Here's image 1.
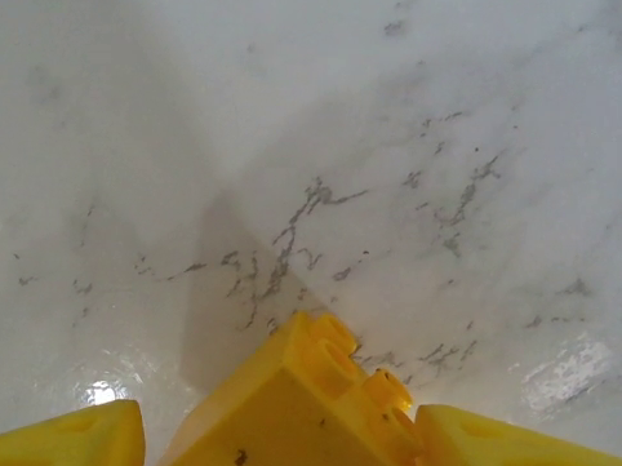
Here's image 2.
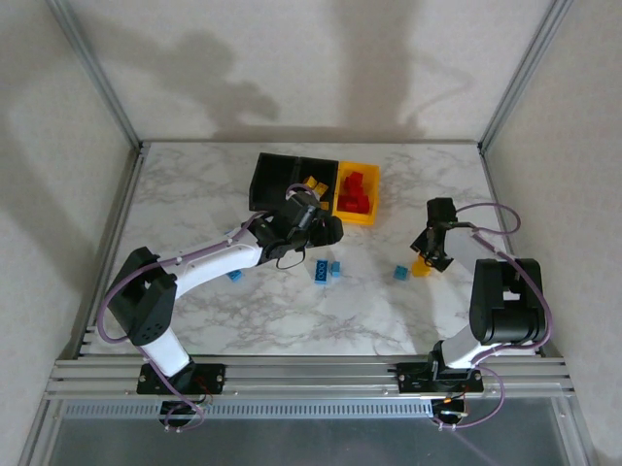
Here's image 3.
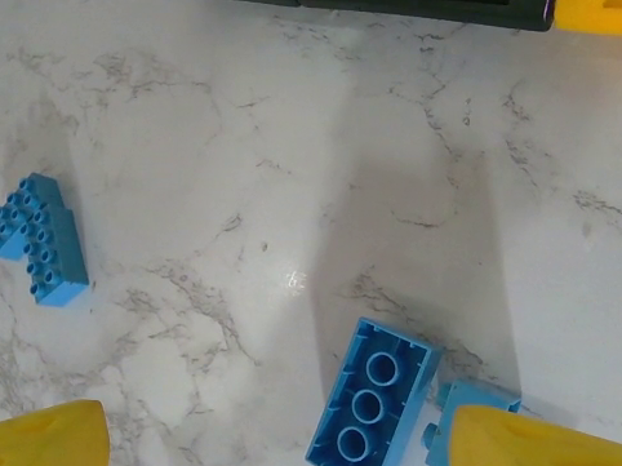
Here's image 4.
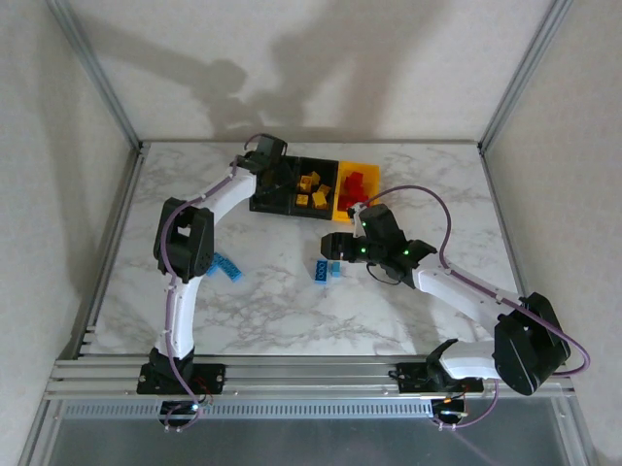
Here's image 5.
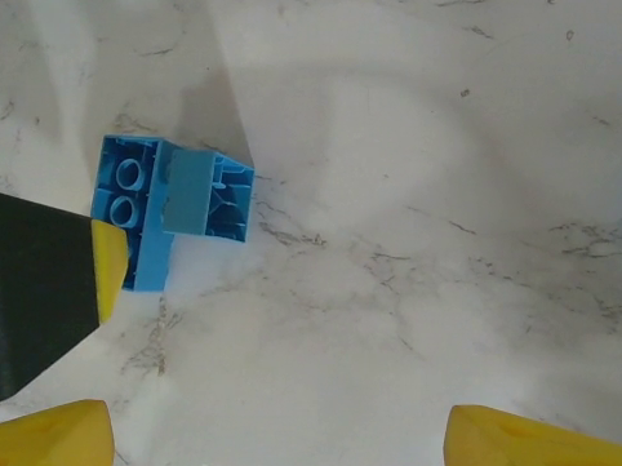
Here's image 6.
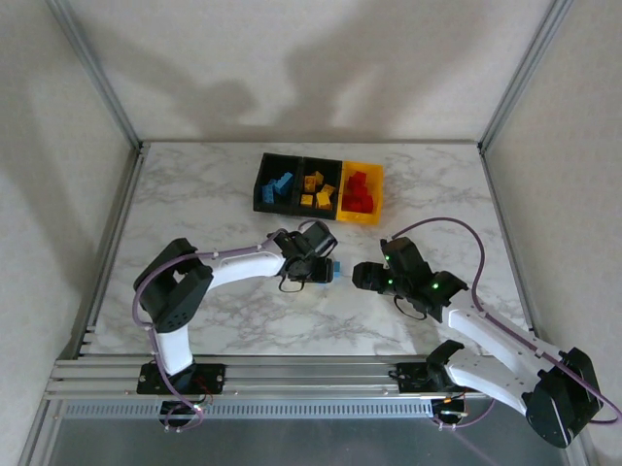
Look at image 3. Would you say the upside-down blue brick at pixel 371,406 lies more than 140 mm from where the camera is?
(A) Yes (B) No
(A)

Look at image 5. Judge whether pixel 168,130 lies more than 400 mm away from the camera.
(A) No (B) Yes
(A)

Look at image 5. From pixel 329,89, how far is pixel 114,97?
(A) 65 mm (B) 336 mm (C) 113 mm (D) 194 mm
(C)

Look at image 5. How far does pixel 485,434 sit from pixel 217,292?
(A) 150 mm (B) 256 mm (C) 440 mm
(A)

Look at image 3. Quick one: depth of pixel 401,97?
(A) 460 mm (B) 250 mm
(B)

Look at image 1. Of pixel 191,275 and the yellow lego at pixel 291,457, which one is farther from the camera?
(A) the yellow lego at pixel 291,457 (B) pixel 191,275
(B)

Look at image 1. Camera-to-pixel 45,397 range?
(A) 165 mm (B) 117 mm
(B)

